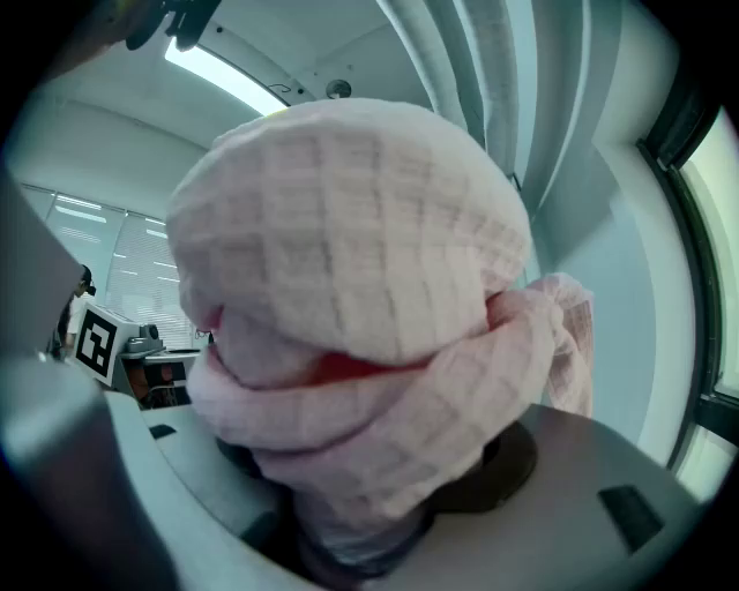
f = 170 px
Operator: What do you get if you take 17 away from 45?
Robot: Taking 17 away from 45 leaves 28.
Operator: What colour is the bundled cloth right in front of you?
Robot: The bundled cloth is pale pink.
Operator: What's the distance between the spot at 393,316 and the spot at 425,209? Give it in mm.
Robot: ~50 mm
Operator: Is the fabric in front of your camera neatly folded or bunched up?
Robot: Bunched up
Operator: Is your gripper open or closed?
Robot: Closed around some fabric, it seems
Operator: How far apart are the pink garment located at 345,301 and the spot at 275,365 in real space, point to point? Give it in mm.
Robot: 47 mm
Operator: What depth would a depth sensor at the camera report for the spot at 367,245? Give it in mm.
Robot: About 68 mm.
